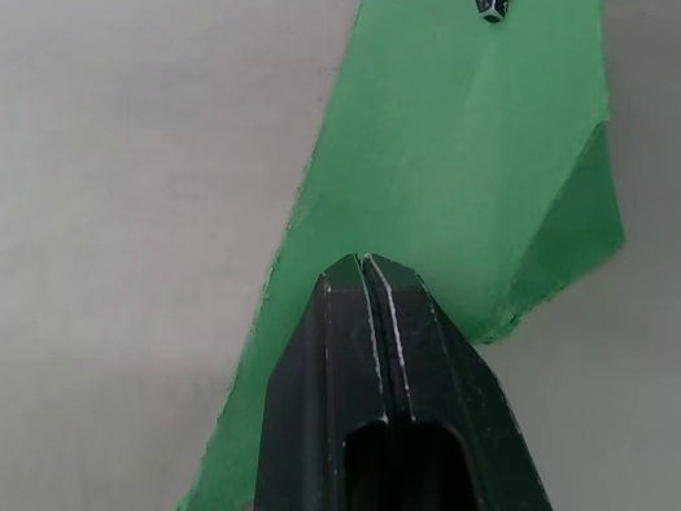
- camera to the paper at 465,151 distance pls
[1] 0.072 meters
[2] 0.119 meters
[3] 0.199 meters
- [2]
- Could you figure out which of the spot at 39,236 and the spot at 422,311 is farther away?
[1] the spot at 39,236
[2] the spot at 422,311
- [1]
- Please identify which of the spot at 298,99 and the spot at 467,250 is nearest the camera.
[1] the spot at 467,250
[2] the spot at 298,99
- [1]
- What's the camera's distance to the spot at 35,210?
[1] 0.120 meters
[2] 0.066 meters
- [1]
